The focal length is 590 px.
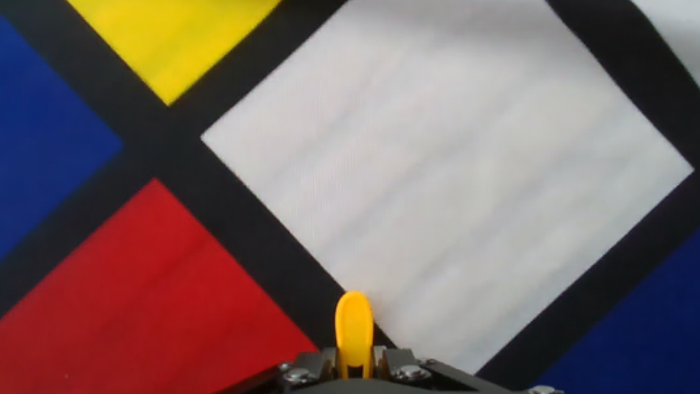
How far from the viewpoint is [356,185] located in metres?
0.272

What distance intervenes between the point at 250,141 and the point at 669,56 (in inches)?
7.79

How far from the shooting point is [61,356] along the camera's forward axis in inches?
10.68

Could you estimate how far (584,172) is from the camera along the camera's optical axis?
0.889ft

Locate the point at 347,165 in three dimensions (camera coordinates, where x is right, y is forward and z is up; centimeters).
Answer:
(-0.1, 27.2, 1.5)

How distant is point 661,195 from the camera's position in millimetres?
271

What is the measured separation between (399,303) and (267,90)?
0.115m

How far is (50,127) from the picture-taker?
0.272 meters

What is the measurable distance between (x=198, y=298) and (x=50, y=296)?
67 mm

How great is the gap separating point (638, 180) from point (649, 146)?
0.055 ft

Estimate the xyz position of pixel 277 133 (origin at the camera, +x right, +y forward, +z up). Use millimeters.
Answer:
(-34, 272, 29)

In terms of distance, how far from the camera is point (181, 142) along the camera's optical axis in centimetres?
27.2

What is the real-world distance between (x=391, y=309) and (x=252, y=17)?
14.9 cm

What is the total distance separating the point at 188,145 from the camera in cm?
27.2

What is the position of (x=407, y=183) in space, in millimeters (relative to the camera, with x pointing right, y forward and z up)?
(27, 271, 6)

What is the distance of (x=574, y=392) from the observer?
0.270 m

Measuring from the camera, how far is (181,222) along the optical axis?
0.892 ft

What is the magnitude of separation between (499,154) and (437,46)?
0.190ft
